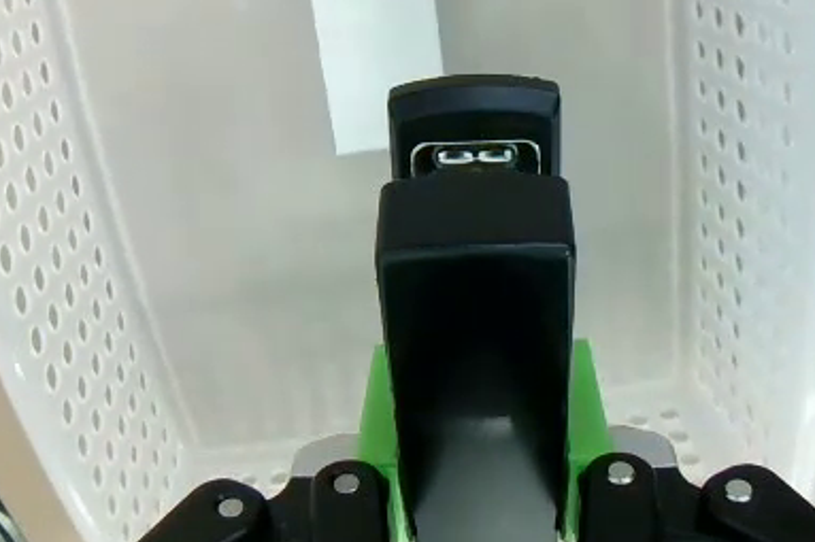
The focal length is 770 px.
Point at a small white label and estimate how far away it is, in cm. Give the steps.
Pixel: (375, 26)
Edge pixels: (322, 72), (440, 58)
Apparent size = √((440 − 322)² + (72 − 58)²) = 119 px
Real size ≈ 3.5 cm
Distance from the camera = focal length × real size ÷ apparent size = 770 × 3.5 ÷ 119 = 22.6 cm
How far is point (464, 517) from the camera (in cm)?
11.5
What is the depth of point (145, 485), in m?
0.220
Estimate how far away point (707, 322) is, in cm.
24.9
